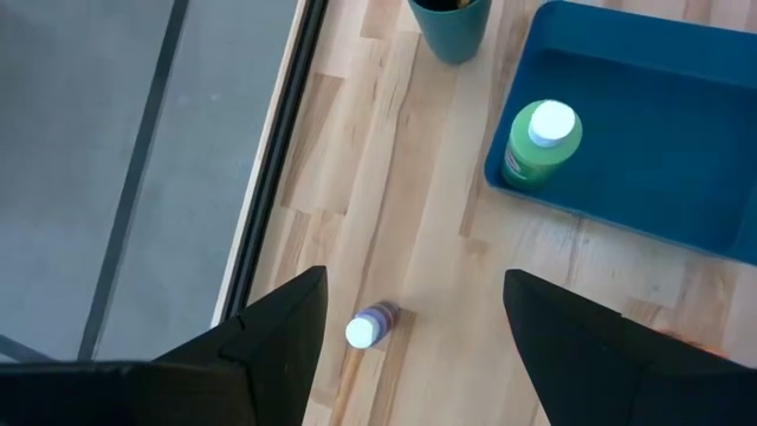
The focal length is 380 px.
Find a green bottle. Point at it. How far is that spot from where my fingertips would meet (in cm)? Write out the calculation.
Where the fingertips would meet: at (417, 283), depth ≈ 11.0 cm
Green bottle: at (548, 129), depth ≈ 25.3 cm
Forward = object depth - fingertip depth = 25.3 - 11.0 = 14.3 cm
Right of the fingertips ≈ 10.0 cm
Down from the fingertips ≈ -7.7 cm
Distance = √(forward² + right² + down²) = √(14.3² + 10.0² + (-7.7)²) = 19.1 cm
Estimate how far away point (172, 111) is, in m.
1.549
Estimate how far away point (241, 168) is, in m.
1.453
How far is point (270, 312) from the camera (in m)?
0.077
